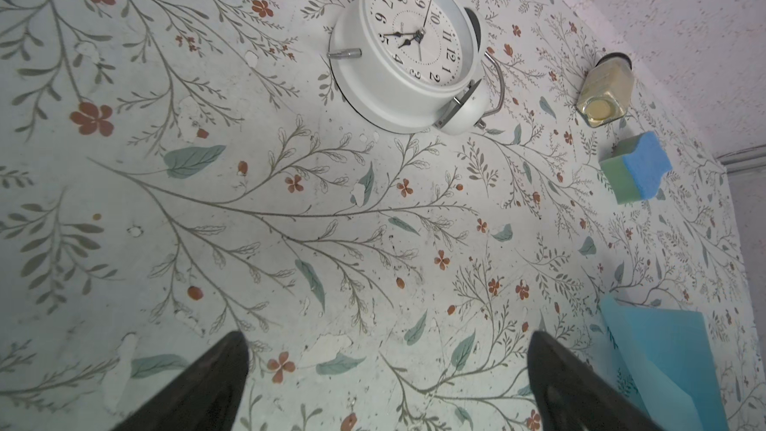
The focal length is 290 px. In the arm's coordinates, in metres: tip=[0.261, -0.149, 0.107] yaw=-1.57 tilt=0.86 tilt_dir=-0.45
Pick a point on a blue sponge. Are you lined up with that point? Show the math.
Blue sponge: pixel (638, 166)
Going straight down, the gripper lands at: (309, 314)
Error right in the picture ≈ 0.393 m
Error up in the picture ≈ 0.140 m
Picture right, in the arm's axes = (cos(yaw), sin(yaw)) = (cos(-1.57), sin(-1.57)) = (0.001, -1.000)
Picture up, in the arm's axes = (-sin(yaw), cos(yaw)) = (1.000, 0.001)
Move = error right × picture right + error up × picture up = 0.393 × (0.001, -1.000) + 0.140 × (1.000, 0.001) = (0.140, -0.393) m
Target = tip + move = (0.261, -0.149) + (0.140, -0.393) = (0.401, -0.542) m
Length of the move = √(0.140² + (-0.393)²) = 0.417 m
Lined up (within 0.02 m)? 0.417 ≥ 0.02, so no
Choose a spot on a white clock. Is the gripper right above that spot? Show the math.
White clock: pixel (410, 48)
Going straight down, the gripper lands at: (309, 314)
Error right in the picture ≈ 0.052 m
Error up in the picture ≈ 0.173 m
Picture right, in the arm's axes = (cos(yaw), sin(yaw)) = (cos(-1.57), sin(-1.57)) = (0.001, -1.000)
Picture up, in the arm's axes = (-sin(yaw), cos(yaw)) = (1.000, 0.001)
Move = error right × picture right + error up × picture up = 0.052 × (0.001, -1.000) + 0.173 × (1.000, 0.001) = (0.173, -0.052) m
Target = tip + move = (0.261, -0.149) + (0.173, -0.052) = (0.434, -0.201) m
Length of the move = √(0.173² + (-0.052)²) = 0.181 m
Lined up (within 0.02 m)? 0.181 ≥ 0.02, so no
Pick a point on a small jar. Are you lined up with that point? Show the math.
Small jar: pixel (606, 91)
Going straight down, the gripper lands at: (309, 314)
Error right in the picture ≈ 0.335 m
Error up in the picture ≈ 0.220 m
Picture right, in the arm's axes = (cos(yaw), sin(yaw)) = (cos(-1.57), sin(-1.57)) = (0.001, -1.000)
Picture up, in the arm's axes = (-sin(yaw), cos(yaw)) = (1.000, 0.001)
Move = error right × picture right + error up × picture up = 0.335 × (0.001, -1.000) + 0.220 × (1.000, 0.001) = (0.220, -0.335) m
Target = tip + move = (0.261, -0.149) + (0.220, -0.335) = (0.481, -0.484) m
Length of the move = √(0.220² + (-0.335)²) = 0.401 m
Lined up (within 0.02 m)? 0.401 ≥ 0.02, so no
